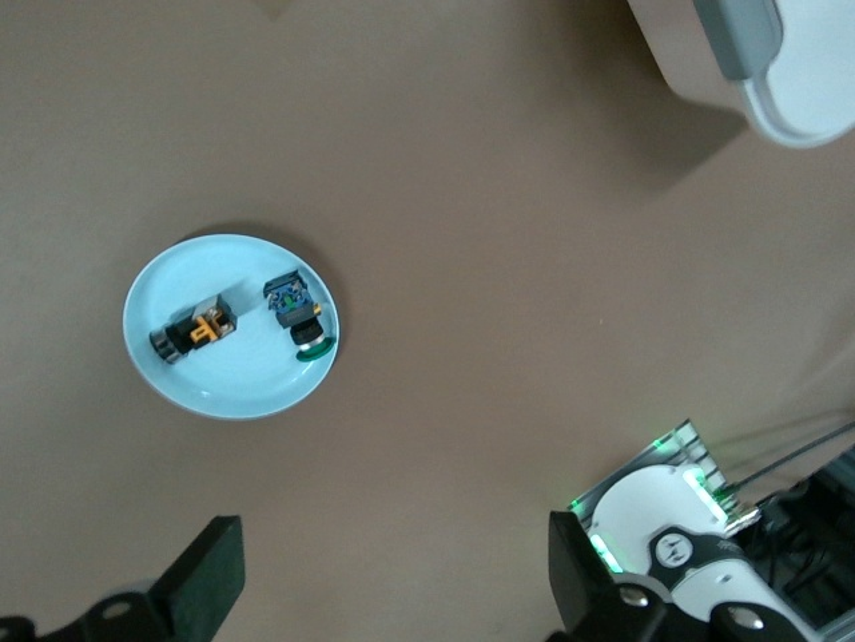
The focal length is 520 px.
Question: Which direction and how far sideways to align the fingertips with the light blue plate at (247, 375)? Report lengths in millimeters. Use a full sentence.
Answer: For the fingers to line up with the light blue plate at (247, 375), the hand should shift 171 mm left.

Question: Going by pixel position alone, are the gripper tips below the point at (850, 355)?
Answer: Yes.

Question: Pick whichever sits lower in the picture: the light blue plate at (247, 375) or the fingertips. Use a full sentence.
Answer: The fingertips are lower in the picture.

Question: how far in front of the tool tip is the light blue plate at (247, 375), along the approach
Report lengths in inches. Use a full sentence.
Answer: Projected onto the approach axis, the distance from the fingertips to the light blue plate at (247, 375) comes to 13.6 in.

